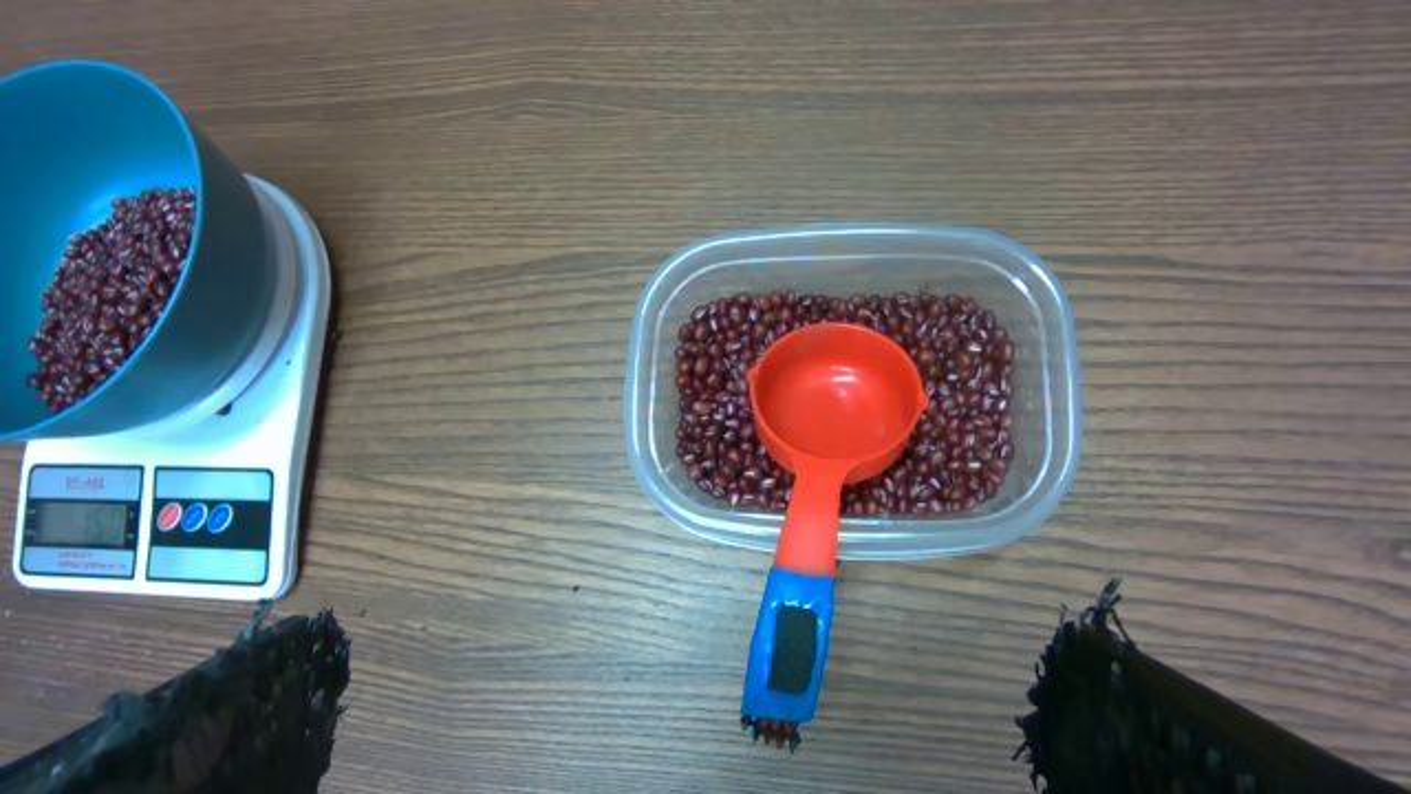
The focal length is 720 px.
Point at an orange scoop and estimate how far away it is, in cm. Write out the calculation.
Location: (834, 378)
Edge pixels: (752, 406), (875, 476)
Size in pixels = sqrt((875 - 752)**2 + (476 - 406)**2) = 142 px
Physical size ~ 5.5 cm
Distance = focal length * physical size / size in pixels = 720 * 5.5 / 142 = 27.9 cm
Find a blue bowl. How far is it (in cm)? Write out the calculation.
Location: (100, 142)
Edge pixels: (138, 76), (138, 424)
Size in pixels = 424 - 76 = 348 px
Physical size ~ 15.1 cm
Distance = focal length * physical size / size in pixels = 720 * 15.1 / 348 = 31.2 cm
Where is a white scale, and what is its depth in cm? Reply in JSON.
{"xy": [159, 503], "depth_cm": 35.4}
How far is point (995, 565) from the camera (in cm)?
30.5
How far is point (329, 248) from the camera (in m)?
0.396
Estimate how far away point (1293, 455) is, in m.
0.296
